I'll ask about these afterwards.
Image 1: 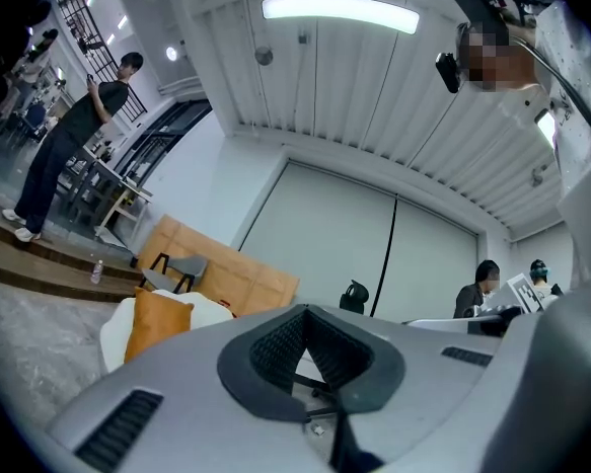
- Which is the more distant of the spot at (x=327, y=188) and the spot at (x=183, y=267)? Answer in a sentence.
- Between the spot at (x=327, y=188) and the spot at (x=183, y=267), the more distant from the lens is the spot at (x=327, y=188).
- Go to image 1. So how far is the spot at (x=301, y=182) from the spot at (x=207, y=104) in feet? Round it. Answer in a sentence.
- The distance separating the spot at (x=301, y=182) and the spot at (x=207, y=104) is roughly 15 ft.
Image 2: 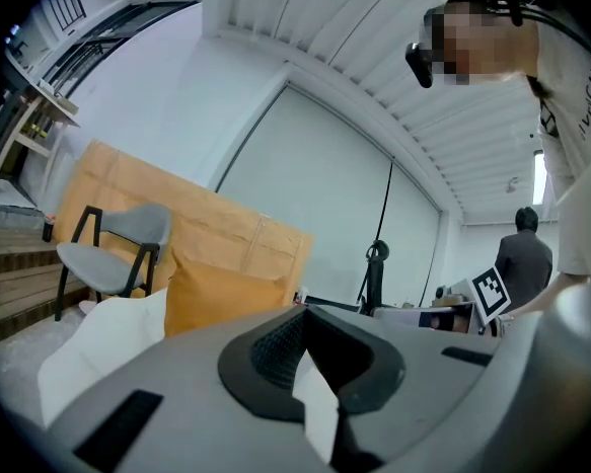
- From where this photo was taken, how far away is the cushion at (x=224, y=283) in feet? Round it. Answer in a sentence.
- From the lens, the cushion at (x=224, y=283) is about 1 ft away.
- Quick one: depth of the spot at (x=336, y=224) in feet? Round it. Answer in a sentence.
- The spot at (x=336, y=224) appears at a camera distance of 5 ft.
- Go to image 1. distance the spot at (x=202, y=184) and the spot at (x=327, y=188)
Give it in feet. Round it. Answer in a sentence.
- As the crow flies, the spot at (x=202, y=184) to the spot at (x=327, y=188) is 6 ft.
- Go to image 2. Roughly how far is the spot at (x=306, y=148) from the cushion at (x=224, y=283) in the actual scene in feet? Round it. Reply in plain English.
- Straight-line distance, the spot at (x=306, y=148) to the cushion at (x=224, y=283): 5 ft.
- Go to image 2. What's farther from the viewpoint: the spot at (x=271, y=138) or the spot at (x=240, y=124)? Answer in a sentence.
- Of the spot at (x=271, y=138) and the spot at (x=240, y=124), the one sitting further away is the spot at (x=271, y=138).
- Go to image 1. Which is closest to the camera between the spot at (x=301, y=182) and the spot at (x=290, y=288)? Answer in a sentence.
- Checking the spot at (x=301, y=182) against the spot at (x=290, y=288), the one with less depth is the spot at (x=290, y=288).
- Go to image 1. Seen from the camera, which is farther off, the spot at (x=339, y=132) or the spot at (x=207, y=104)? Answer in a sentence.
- Of the spot at (x=339, y=132) and the spot at (x=207, y=104), the more distant from the viewpoint is the spot at (x=207, y=104).
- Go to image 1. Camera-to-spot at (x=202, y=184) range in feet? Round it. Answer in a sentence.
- In camera coordinates, the spot at (x=202, y=184) has a depth of 7 ft.
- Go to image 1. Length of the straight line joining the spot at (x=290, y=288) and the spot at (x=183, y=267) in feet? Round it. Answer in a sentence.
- The spot at (x=290, y=288) and the spot at (x=183, y=267) are 4 ft apart.
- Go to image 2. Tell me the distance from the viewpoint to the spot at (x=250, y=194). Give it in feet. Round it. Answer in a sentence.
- From where the picture was taken, the spot at (x=250, y=194) is about 4 ft away.
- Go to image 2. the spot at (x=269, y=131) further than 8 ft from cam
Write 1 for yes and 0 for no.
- 0
